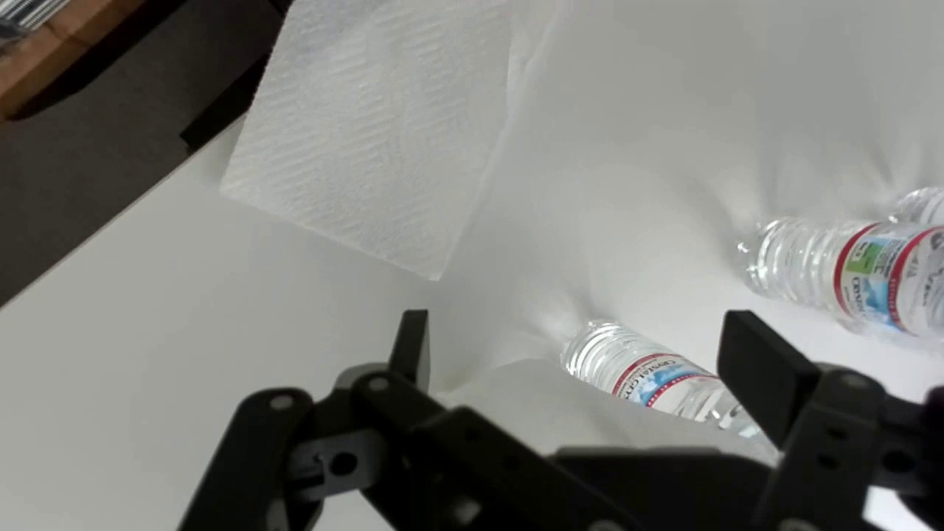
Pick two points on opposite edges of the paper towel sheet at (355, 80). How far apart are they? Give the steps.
Actual size ~ 15.9 cm
Edges: (274, 47), (505, 143)
Size in the image = sqrt((505 - 274)**2 + (143 - 47)**2) = 250 px
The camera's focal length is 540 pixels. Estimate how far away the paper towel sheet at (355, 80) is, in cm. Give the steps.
Distance from the camera = focal length * actual size / size in the image = 540 * 15.9 / 250 = 34.3 cm
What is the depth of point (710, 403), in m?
0.28
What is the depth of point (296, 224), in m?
0.36
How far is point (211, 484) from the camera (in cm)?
8.6
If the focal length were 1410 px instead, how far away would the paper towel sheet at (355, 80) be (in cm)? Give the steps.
Distance from the camera = focal length * actual size / size in the image = 1410 * 15.9 / 250 = 89.7 cm
